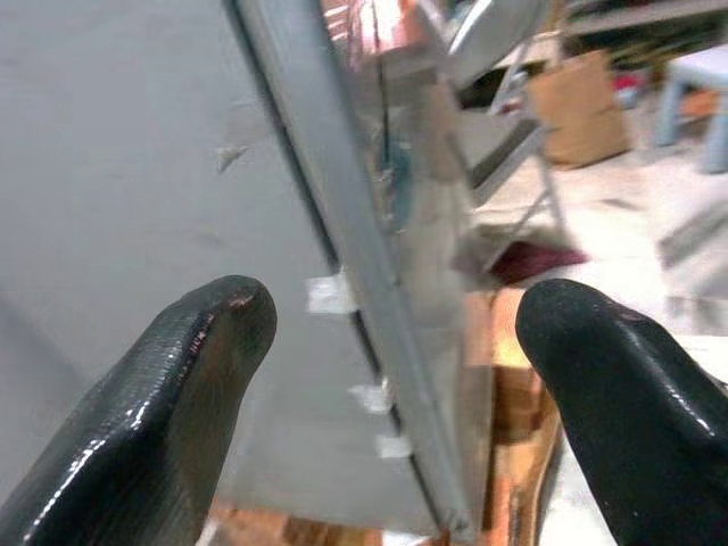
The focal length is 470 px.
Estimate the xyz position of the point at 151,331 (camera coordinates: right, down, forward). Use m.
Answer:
(-0.033, 0.009, 0.070)

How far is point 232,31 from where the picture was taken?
0.824ft

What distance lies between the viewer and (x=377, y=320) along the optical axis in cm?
37.8

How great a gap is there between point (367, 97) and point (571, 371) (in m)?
0.264

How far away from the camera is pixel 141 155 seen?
327mm

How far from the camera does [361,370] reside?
0.424 m

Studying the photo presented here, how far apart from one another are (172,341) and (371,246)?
10.57 inches

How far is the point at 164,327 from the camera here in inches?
2.77

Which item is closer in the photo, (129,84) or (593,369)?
(593,369)

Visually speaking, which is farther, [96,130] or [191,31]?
[96,130]

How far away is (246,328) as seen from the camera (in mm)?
87

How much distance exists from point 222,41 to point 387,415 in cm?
35.8

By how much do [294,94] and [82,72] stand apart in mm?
146

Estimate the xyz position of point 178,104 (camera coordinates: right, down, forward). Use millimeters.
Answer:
(-119, -106, 291)

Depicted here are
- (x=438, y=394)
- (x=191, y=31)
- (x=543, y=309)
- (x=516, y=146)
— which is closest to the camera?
(x=543, y=309)

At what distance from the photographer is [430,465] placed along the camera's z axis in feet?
1.737

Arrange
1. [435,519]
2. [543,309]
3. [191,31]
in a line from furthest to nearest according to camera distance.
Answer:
[435,519]
[191,31]
[543,309]

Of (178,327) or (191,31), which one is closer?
(178,327)

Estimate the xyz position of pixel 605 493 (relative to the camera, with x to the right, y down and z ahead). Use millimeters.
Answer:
(39, 36, 75)

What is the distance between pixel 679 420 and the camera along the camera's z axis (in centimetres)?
6.1

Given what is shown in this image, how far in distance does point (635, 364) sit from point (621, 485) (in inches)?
0.78

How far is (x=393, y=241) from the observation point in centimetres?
34.0

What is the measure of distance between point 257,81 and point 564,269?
3.883 ft
